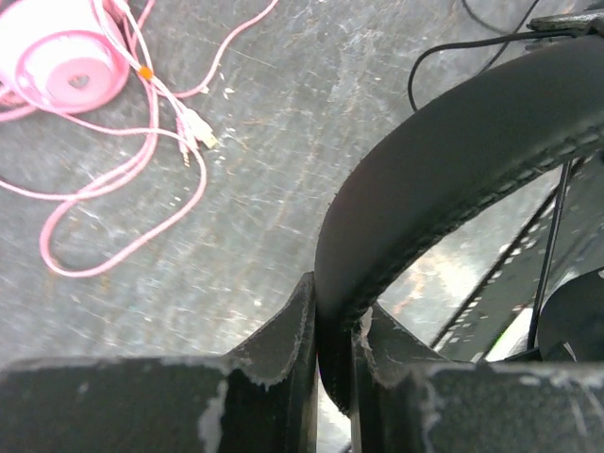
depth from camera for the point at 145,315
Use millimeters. The point at 145,315 sits 413 millimeters from the camera.
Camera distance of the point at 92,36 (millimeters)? In this image, the depth of the point at 92,36 is roughly 359 millimeters.
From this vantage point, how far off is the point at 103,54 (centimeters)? The distance between the lens and the point at 103,54 is 36.9 centimeters.
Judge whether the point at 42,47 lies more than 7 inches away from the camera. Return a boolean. True
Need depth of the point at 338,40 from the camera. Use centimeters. Measured from the camera, the point at 338,40 is 44.1 centimeters away.
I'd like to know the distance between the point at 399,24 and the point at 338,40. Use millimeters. Going straight from the point at 399,24 to the point at 338,40 covers 72 millimeters.
